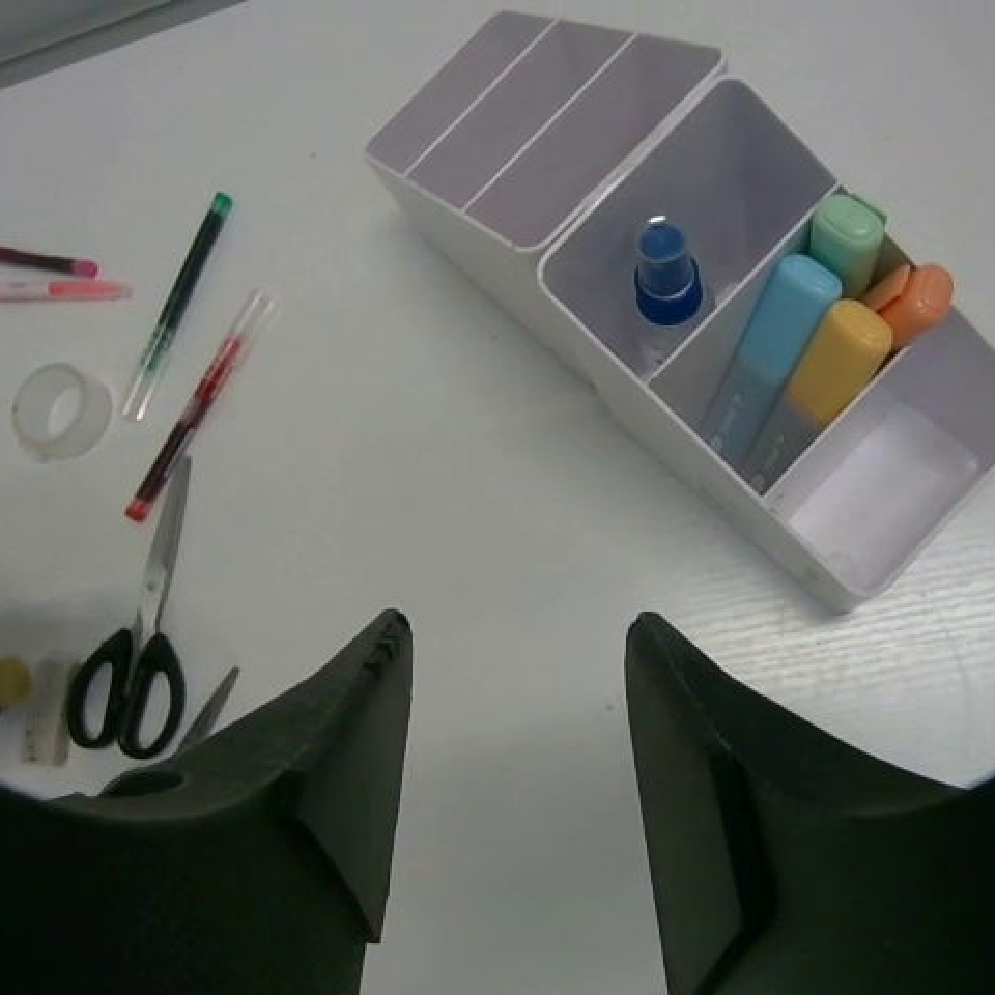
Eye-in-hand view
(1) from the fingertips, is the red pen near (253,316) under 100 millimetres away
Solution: no
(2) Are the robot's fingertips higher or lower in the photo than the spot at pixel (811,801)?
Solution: higher
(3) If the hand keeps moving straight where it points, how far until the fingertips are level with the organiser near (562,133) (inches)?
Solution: roughly 8.8 inches
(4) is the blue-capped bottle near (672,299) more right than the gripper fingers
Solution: yes
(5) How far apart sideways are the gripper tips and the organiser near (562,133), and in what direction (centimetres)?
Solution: right: 1.7 centimetres
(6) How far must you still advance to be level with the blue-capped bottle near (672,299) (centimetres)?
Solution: roughly 15.4 centimetres
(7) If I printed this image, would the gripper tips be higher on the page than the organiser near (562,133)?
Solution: no
